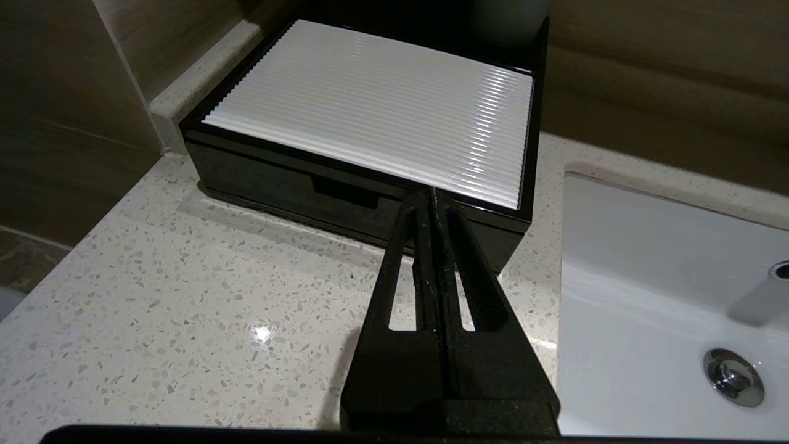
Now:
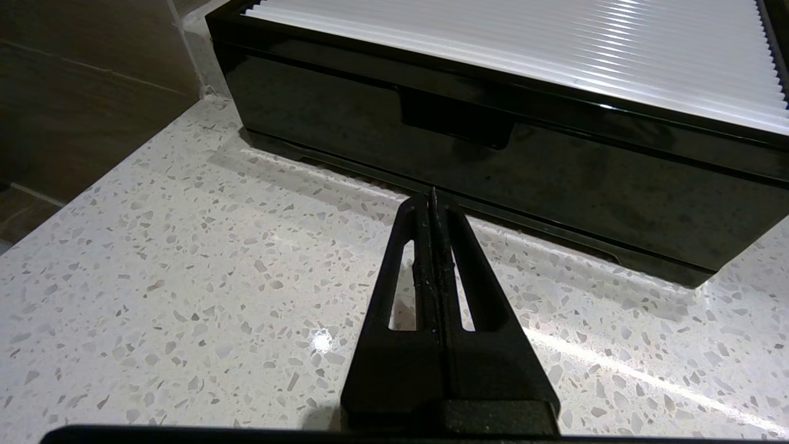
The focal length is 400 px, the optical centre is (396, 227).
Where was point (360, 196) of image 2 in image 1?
[290, 232]
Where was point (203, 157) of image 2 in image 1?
[172, 207]
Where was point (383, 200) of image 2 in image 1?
[306, 235]
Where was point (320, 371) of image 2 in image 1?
[271, 348]
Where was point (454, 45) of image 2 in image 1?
[343, 147]
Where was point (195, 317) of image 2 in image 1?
[185, 322]
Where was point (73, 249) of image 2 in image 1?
[87, 282]
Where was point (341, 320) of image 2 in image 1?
[282, 316]
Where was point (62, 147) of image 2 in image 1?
[10, 178]
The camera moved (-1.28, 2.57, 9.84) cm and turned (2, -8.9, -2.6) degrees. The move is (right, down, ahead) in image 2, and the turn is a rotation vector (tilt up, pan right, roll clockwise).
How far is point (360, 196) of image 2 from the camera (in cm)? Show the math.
Match in image 1: (290, 232)
Lens distortion: small
With the camera's turn undone = (290, 232) rotated by (-2, 8.9, 2.6) degrees = (354, 242)
Parallax in y = 242 - 196 = 46 px
Pixels from centre = 242 - 227 = 15 px
Depth = (focal length * move down - pixels from centre * move ahead) / parallax = (400 * 2.57 - 15 * 9.84) / 46 = (1028 - 147.6) / 46 = 880.4 / 46 = 19.1 cm
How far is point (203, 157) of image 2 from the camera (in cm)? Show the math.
Match in image 1: (172, 207)
Lens distortion: small
With the camera's turn undone = (172, 207) rotated by (-2, 8.9, 2.6) degrees = (249, 214)
Parallax in y = 214 - 157 = 57 px
Pixels from centre = 214 - 227 = -13 px
Depth = (focal length * move down - pixels from centre * move ahead) / parallax = (400 * 2.57 - (-13) * 9.84) / 57 = (1028 - (-127.92)) / 57 = 1155.92 / 57 = 20.3 cm
